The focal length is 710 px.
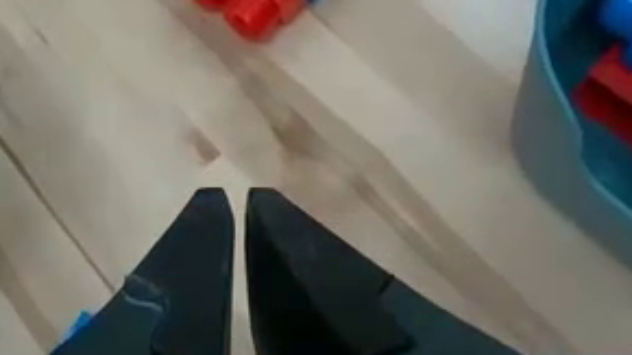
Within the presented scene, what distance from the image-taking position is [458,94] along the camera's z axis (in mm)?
373

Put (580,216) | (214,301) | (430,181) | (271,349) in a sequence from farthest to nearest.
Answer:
(430,181), (580,216), (271,349), (214,301)

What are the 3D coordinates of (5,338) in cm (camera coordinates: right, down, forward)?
(-15.4, 8.1, 34.0)

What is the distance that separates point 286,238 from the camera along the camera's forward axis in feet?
0.29

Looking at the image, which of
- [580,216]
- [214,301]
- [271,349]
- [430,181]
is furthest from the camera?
[430,181]

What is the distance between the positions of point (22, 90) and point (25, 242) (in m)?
0.09

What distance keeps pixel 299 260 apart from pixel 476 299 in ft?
0.92

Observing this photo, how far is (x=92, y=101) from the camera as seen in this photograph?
37.2cm

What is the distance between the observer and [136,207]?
0.36m

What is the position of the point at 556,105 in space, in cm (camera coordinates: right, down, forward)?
(8.0, -2.5, 25.9)

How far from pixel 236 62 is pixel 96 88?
7.8cm

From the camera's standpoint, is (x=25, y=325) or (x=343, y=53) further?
(x=343, y=53)

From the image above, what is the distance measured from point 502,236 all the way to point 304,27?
0.472 ft

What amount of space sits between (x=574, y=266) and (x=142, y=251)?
0.659 feet

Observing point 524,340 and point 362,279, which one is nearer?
point 362,279

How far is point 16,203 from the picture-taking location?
0.36 meters

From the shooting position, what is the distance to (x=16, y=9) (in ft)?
1.27

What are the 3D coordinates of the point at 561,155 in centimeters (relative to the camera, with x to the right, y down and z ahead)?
(9.1, -0.9, 29.1)

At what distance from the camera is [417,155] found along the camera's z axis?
36.5cm

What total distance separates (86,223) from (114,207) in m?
0.02

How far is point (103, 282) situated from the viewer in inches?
13.71

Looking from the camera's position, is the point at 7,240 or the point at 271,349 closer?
the point at 271,349

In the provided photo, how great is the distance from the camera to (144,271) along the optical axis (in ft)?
0.25
